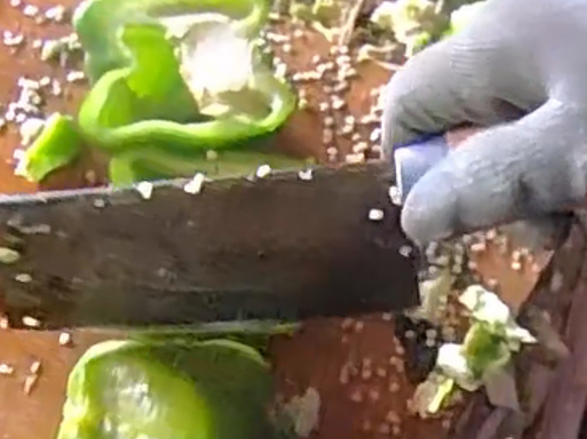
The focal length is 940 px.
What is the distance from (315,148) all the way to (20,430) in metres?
0.183

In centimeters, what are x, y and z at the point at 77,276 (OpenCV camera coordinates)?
(-7.4, 2.0, 32.3)

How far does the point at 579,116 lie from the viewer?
240 mm

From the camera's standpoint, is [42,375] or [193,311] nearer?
[193,311]

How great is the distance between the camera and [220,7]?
425 mm

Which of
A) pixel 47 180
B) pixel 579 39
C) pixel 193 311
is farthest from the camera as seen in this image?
pixel 47 180

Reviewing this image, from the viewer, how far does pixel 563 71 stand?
0.793 feet

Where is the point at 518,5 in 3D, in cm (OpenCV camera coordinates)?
(6.0, -5.7, 25.1)

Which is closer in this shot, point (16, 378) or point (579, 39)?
point (579, 39)

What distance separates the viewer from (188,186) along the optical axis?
28.9cm

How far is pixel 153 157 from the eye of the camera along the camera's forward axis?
39.8 cm

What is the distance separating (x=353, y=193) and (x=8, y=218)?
0.360 feet

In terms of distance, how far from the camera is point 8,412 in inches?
15.74

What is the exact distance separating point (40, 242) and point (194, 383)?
7.0cm

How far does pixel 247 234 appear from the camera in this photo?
311 mm

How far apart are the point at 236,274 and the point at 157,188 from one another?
0.050 metres

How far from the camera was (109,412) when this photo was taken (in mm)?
332

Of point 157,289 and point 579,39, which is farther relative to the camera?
point 157,289

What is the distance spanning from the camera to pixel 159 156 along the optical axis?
1.305ft

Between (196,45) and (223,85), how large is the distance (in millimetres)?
23

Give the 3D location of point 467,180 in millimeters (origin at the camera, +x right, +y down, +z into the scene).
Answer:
(48, -11, 257)

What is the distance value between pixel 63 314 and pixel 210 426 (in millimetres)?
68

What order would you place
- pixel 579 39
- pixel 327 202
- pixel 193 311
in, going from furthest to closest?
pixel 193 311
pixel 327 202
pixel 579 39
